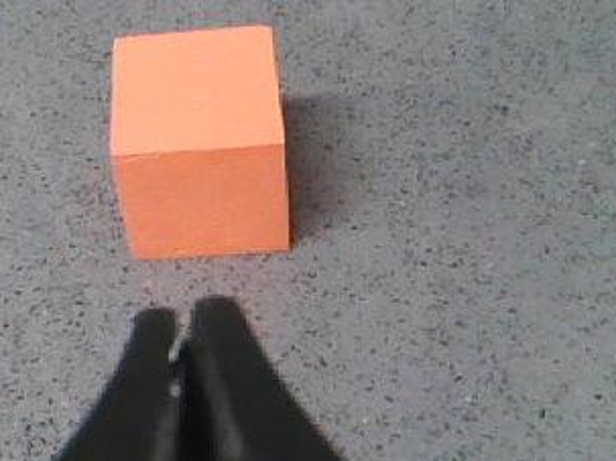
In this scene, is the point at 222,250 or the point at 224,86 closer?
the point at 224,86

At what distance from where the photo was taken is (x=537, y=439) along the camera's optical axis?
34.1 centimetres

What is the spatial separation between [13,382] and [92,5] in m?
0.20

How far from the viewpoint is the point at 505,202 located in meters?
0.40

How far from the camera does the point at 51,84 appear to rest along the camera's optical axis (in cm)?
43.2

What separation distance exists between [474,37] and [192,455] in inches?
15.17

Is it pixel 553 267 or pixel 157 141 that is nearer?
pixel 157 141

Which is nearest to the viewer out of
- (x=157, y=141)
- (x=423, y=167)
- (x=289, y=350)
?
(x=157, y=141)

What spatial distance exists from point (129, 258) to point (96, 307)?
0.02 metres

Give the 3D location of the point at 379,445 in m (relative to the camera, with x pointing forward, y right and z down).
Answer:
(0.337, 0.022, 0.068)

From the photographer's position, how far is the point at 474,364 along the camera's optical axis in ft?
1.17

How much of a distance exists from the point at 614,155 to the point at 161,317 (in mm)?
337

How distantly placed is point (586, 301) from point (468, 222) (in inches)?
1.94

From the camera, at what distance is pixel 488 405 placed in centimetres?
34.7

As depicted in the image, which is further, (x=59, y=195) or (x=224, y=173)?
(x=59, y=195)

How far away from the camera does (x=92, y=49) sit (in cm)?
44.6

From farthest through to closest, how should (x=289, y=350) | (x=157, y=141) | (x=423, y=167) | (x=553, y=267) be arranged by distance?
(x=423, y=167) → (x=553, y=267) → (x=289, y=350) → (x=157, y=141)

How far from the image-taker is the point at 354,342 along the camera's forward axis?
359 millimetres

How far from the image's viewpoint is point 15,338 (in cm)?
35.5

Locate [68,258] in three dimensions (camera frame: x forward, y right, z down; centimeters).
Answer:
(37.6, -9.1, 1.1)

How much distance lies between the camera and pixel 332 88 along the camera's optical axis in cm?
43.3

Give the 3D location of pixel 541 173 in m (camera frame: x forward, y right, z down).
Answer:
(0.407, 0.091, -0.023)

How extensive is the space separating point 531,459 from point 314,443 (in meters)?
0.27
